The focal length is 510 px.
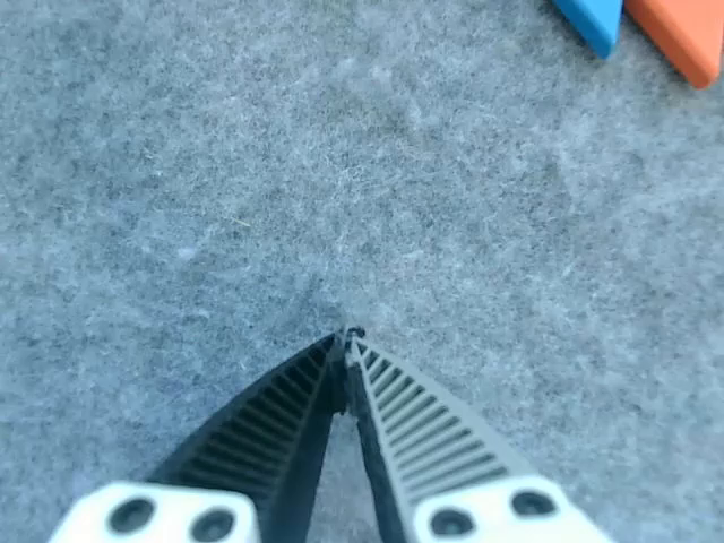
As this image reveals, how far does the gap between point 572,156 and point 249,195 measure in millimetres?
85

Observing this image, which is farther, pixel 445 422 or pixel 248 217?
pixel 248 217

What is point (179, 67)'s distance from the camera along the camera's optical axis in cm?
14.1

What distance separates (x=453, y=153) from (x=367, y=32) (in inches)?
1.60

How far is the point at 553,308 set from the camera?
0.424ft

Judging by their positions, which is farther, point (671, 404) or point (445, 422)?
point (671, 404)

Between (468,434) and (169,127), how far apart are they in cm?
11.1

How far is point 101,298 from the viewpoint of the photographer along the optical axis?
0.451 ft

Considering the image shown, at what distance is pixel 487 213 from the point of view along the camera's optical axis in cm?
13.2

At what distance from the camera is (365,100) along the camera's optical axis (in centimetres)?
13.7

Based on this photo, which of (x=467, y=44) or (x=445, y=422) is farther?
(x=467, y=44)

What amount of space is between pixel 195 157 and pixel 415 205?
6.1 centimetres

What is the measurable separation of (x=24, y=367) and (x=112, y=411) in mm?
27

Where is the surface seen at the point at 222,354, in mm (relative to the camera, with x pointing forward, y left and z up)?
(134, 37, -21)

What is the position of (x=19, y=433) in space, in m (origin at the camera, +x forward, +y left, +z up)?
(0.136, 0.091, -0.042)

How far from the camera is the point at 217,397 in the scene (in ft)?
0.439

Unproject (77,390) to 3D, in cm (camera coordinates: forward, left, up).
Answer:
(13.6, 7.5, -3.1)

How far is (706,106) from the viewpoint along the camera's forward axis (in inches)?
5.15

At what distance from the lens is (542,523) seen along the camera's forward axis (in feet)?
0.218

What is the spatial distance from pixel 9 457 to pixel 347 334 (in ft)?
0.316

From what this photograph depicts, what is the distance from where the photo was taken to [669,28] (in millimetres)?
125
